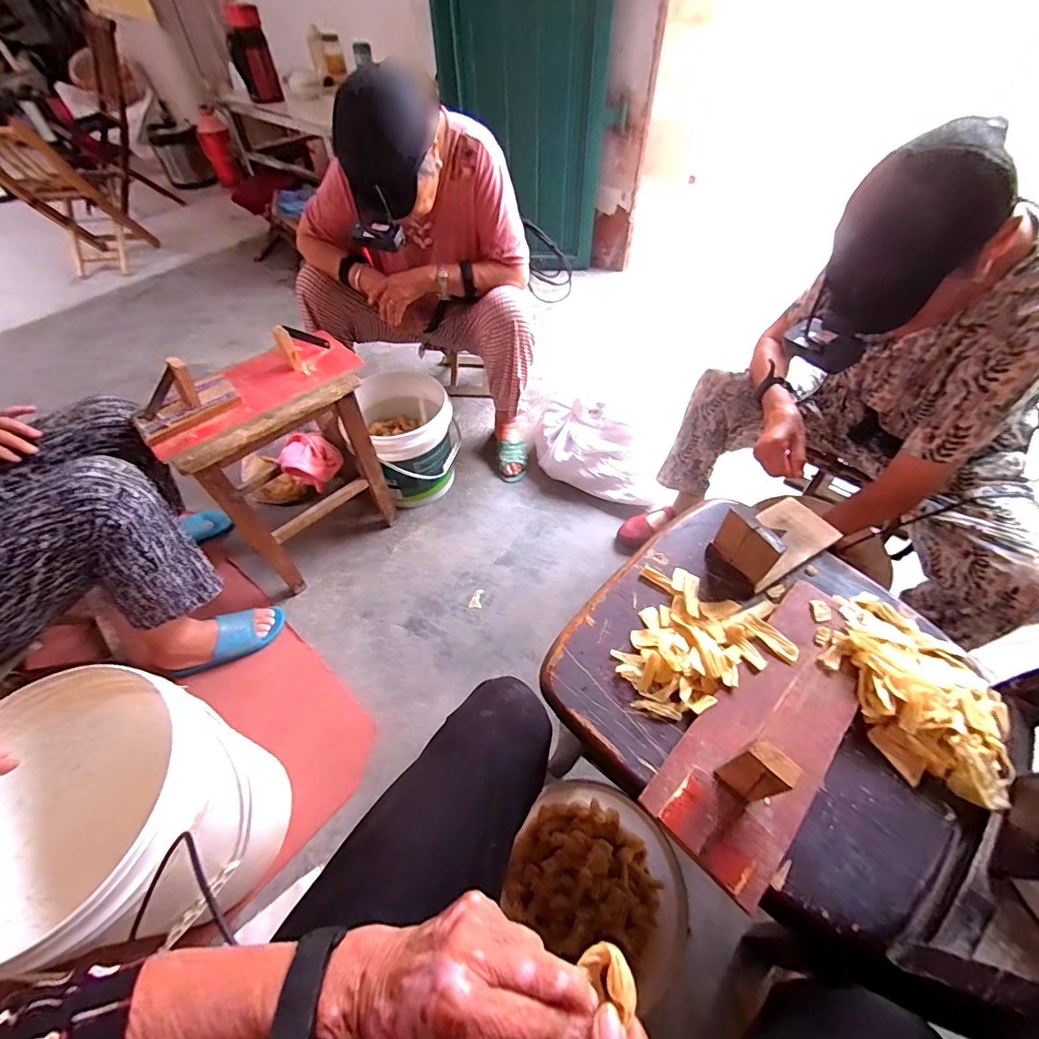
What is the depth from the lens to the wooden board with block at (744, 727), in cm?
46.3
